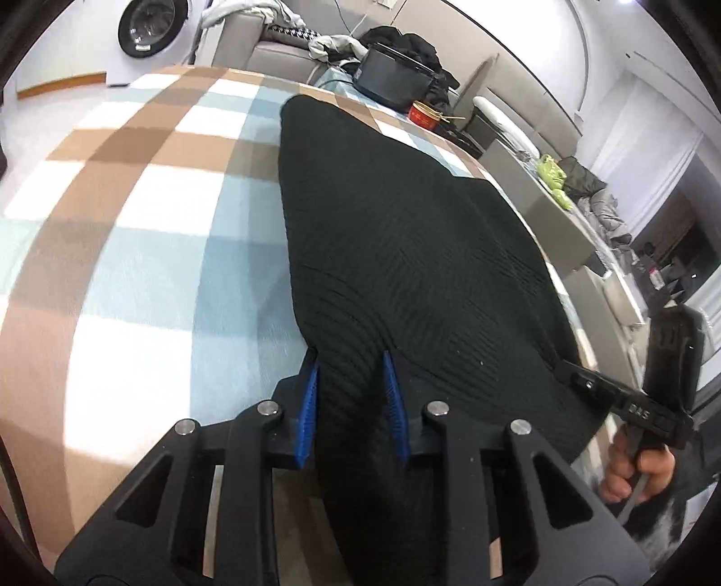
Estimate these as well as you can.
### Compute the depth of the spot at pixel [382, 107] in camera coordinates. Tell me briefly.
About 91.5 cm from the camera.

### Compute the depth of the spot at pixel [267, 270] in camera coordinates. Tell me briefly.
About 15.3 cm from the camera.

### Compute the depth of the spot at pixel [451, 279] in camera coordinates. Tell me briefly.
About 16.1 cm from the camera.

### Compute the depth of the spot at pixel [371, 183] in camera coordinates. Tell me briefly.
About 17.7 cm from the camera.

